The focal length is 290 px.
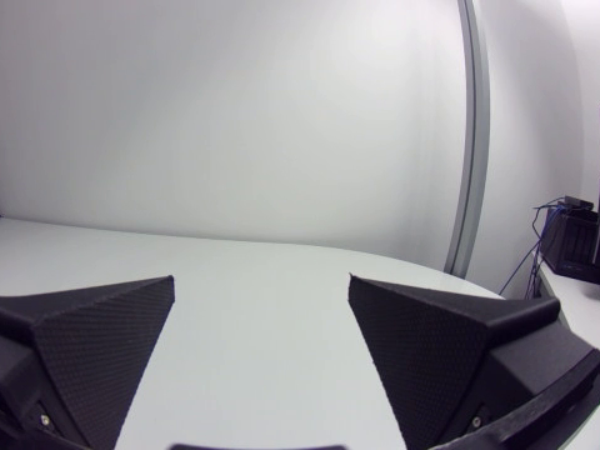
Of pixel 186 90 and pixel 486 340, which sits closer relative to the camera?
pixel 486 340

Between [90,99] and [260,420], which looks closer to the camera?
[260,420]

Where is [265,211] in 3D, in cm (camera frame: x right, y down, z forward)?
(-9.6, -3.6, 79.1)

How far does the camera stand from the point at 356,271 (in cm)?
64.9

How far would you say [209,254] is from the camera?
0.654m

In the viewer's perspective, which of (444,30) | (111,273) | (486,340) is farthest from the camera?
(444,30)

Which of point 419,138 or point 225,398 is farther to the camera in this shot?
point 419,138

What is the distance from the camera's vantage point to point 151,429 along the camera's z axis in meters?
0.188

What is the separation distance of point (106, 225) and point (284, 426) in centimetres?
78.2

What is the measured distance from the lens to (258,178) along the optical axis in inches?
29.97

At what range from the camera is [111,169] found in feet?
2.241

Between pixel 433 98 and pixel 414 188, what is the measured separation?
30.0 cm

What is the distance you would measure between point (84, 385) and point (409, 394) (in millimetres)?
89

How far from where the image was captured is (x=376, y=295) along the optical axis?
0.093m

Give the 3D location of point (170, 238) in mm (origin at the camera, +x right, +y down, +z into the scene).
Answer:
(-353, 39, 726)

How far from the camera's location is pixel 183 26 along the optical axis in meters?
0.604

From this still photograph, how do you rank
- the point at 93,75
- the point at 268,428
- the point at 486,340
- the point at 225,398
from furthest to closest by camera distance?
the point at 93,75 > the point at 225,398 > the point at 268,428 > the point at 486,340

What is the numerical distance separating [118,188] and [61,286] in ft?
1.350

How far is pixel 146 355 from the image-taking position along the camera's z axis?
0.081 meters

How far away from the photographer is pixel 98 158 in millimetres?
666

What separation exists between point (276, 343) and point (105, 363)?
0.335m

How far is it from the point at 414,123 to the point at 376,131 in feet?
0.449

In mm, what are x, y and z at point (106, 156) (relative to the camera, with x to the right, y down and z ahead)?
(-555, -195, 671)
